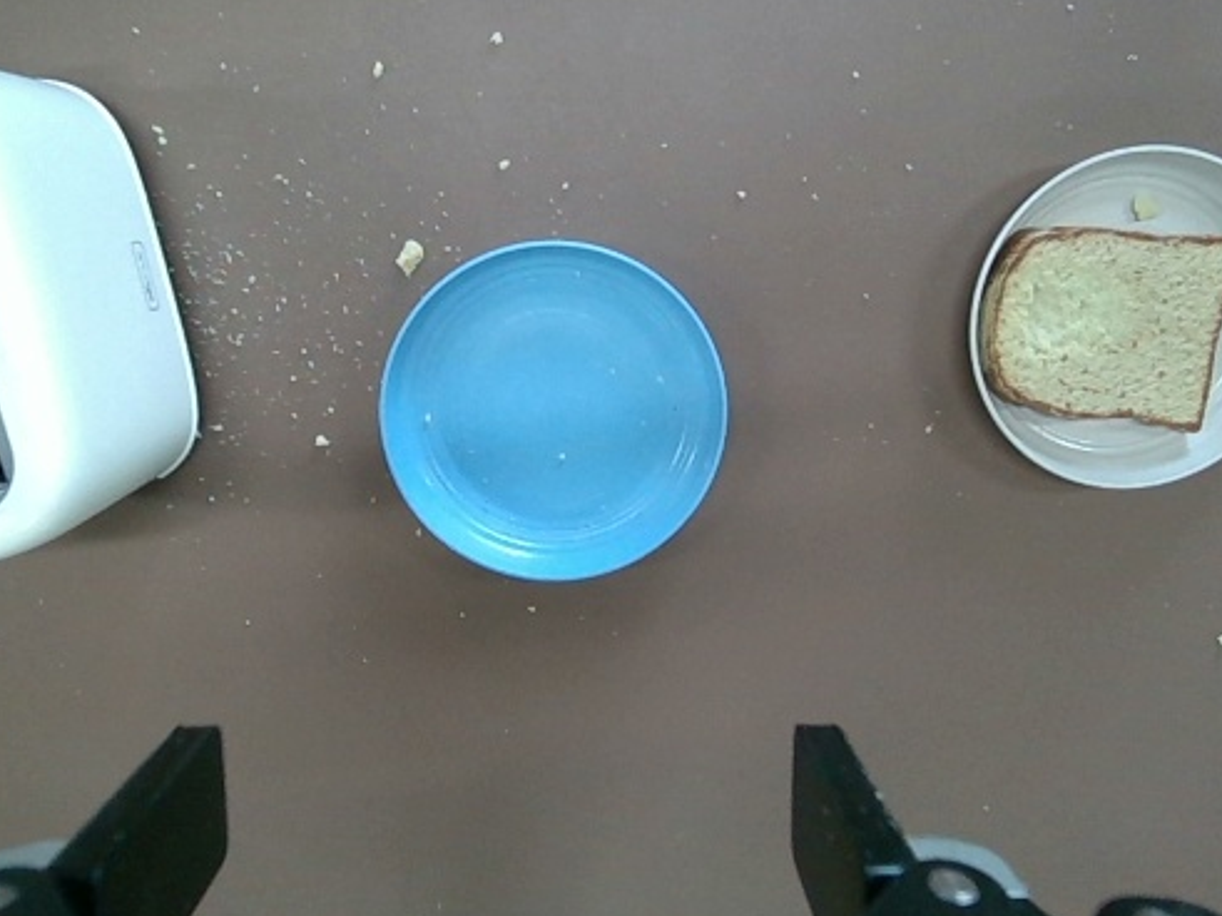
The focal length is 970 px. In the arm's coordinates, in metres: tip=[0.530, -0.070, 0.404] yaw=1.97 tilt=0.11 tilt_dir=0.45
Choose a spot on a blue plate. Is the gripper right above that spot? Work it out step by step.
Blue plate: pixel (551, 382)
Spot straight below the gripper: (551, 351)
Gap right in the picture ≈ -0.001 m
Gap up in the picture ≈ -0.018 m
Picture right, in the arm's axes = (cos(yaw), sin(yaw)) = (cos(1.97), sin(1.97)) = (-0.389, 0.921)
Picture up, in the arm's axes = (-sin(yaw), cos(yaw)) = (-0.921, -0.389)
Move = gap right × picture right + gap up × picture up = -0.001 × (-0.389, 0.921) + (-0.018) × (-0.921, -0.389) = (0.017, 0.006) m
Goal = tip + move = (0.530, -0.070) + (0.017, 0.006) = (0.547, -0.064) m
Distance to move = √(0.017² + 0.006²) = 0.018 m
Lined up (within 0.02 m)? 0.018 < 0.02, so yes
